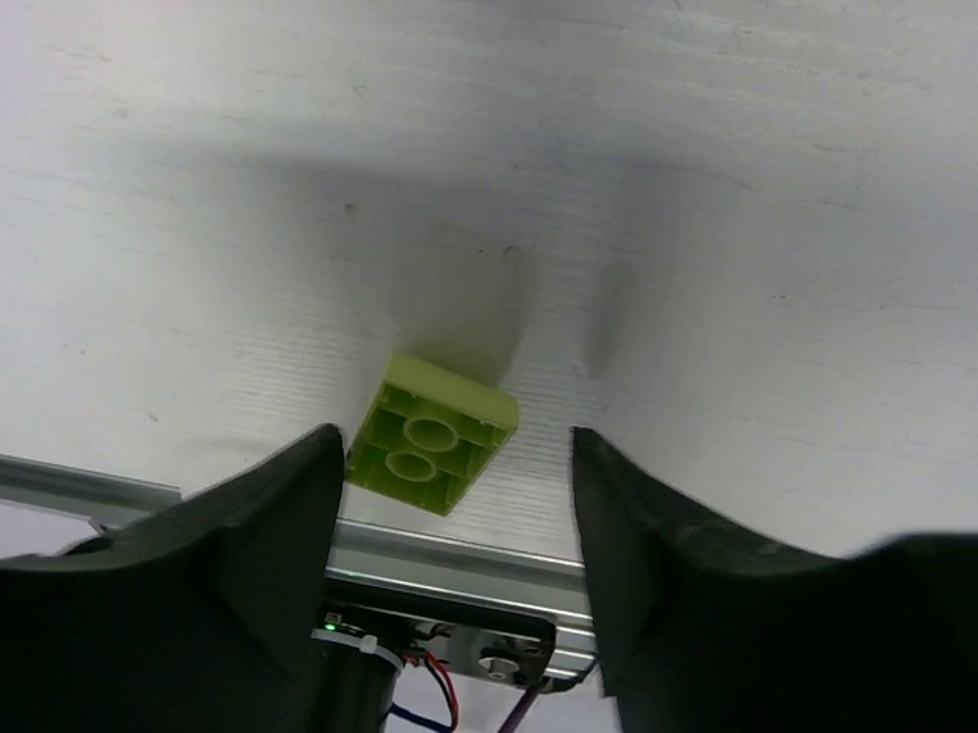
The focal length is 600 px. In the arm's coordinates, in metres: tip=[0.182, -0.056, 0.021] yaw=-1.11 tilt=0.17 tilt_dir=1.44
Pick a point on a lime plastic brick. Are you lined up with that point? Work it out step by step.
Lime plastic brick: pixel (436, 426)
Spot straight below the gripper: (456, 439)
Gap right in the picture ≈ -0.004 m
Gap up in the picture ≈ 0.008 m
Picture right, in the arm's axes = (cos(yaw), sin(yaw)) = (cos(-1.11), sin(-1.11)) = (0.445, -0.896)
Picture up, in the arm's axes = (-sin(yaw), cos(yaw)) = (0.896, 0.445)
Move = gap right × picture right + gap up × picture up = -0.004 × (0.445, -0.896) + 0.008 × (0.896, 0.445) = (0.005, 0.007) m
Target = tip + move = (0.182, -0.056) + (0.005, 0.007) = (0.187, -0.049) m
Length of the move = √(0.005² + 0.007²) = 0.009 m
Lined up (within 0.02 m)? 0.009 < 0.02, so yes
